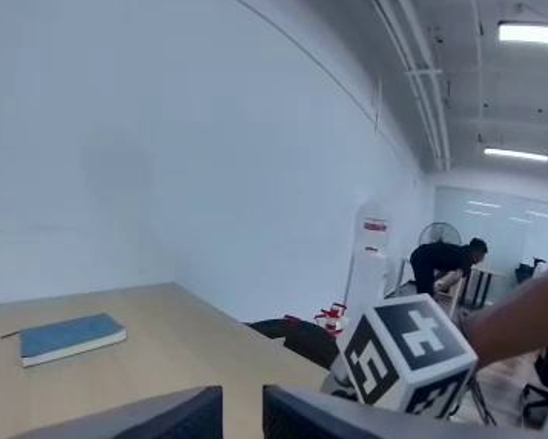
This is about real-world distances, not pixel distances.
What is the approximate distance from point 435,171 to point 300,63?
4769 mm

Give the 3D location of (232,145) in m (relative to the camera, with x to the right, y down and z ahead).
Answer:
(-0.175, -0.331, 1.012)

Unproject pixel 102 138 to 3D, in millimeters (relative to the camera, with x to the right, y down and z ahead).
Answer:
(-526, -281, 615)

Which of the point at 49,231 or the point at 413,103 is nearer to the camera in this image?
the point at 49,231

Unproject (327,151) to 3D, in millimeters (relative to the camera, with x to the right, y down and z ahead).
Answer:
(374, -478, 1633)

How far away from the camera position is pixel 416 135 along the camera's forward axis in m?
4.06

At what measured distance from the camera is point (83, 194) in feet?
1.89

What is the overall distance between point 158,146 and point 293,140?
797 millimetres

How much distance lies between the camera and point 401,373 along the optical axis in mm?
105

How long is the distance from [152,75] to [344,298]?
215.6 centimetres

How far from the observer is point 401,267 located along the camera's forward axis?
3369 mm

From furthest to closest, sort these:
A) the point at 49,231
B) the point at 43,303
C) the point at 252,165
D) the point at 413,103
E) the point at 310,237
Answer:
the point at 413,103
the point at 310,237
the point at 252,165
the point at 49,231
the point at 43,303

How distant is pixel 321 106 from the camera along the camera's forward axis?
1562mm

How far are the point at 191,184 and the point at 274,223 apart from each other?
515mm

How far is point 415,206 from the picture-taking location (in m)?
4.14

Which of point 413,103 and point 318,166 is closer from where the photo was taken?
point 318,166

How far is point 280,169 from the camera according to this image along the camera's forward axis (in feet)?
4.12

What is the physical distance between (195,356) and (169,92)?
881mm

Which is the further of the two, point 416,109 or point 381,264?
point 416,109

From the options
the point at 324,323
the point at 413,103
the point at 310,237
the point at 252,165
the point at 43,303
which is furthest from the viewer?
the point at 413,103

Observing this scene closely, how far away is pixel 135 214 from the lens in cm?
70.5

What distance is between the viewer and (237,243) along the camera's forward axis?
41.38 inches

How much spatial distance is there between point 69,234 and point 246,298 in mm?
835
